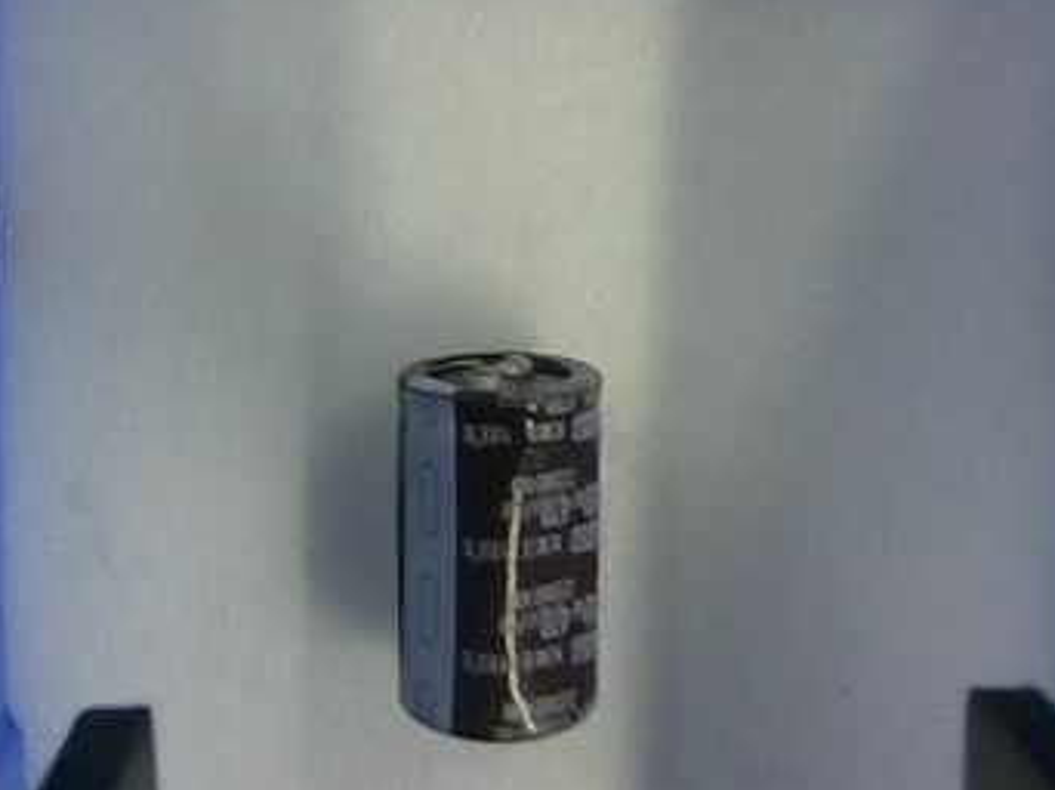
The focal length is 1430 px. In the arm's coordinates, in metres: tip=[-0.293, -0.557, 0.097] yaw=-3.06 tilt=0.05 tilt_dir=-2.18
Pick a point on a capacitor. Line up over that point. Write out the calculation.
Capacitor: pixel (495, 427)
Where the gripper would land: (521, 611)
Error right in the image: about -0.003 m
Error up in the image: about 0.027 m
Image right, in the arm's axes = (cos(yaw), sin(yaw)) = (cos(-3.06), sin(-3.06)) = (-0.997, -0.082)
Image up, in the arm's axes = (-sin(yaw), cos(yaw)) = (0.082, -0.997)
Move = error right * image right + error up * image up = -0.003 * (-0.997, -0.082) + 0.027 * (0.082, -0.997) = (0.005, -0.027) m
New position = tip + move = (-0.293, -0.557) + (0.005, -0.027) = (-0.288, -0.584) m
Length of the move = sqrt(0.005^2 + (-0.027)^2) = 0.027 m
Lined up before moving (within 0.02 m)? 0.027 >= 0.02, so no
